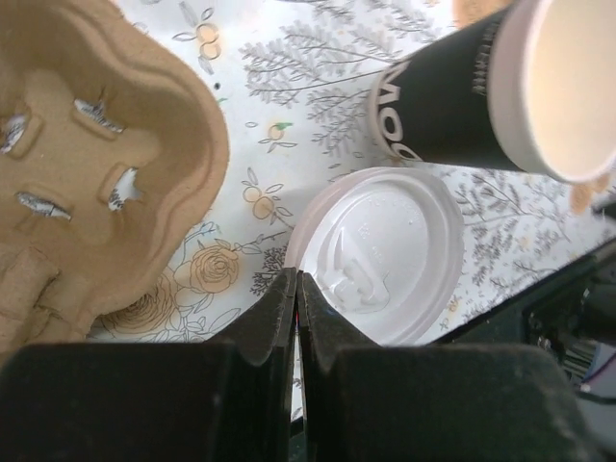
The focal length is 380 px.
Please tell me whether the point at (43,220) or the flowered bench near (288,105) is farther from the camera. the flowered bench near (288,105)
Given 0.3m, is the white lid near (380,254) nearer the camera than that? Answer yes or no. yes
Estimate depth: the takeout coffee near (452,90). about 0.167m
